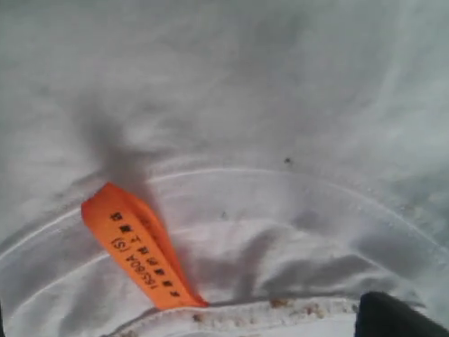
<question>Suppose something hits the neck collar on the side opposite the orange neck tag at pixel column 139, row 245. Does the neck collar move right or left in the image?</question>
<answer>left</answer>
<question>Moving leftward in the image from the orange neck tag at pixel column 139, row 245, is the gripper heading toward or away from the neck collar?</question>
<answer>away from</answer>
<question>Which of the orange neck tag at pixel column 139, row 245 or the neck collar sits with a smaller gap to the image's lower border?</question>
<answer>the neck collar</answer>
